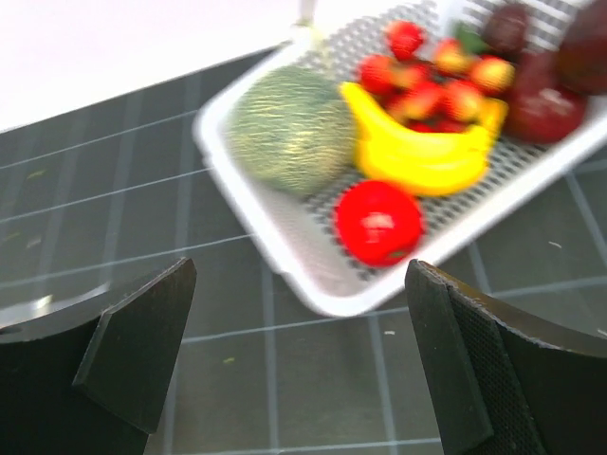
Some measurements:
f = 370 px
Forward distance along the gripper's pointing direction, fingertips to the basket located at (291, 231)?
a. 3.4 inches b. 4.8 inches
b
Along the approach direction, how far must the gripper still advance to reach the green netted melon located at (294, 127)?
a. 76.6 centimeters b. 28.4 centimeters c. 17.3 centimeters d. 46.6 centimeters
c
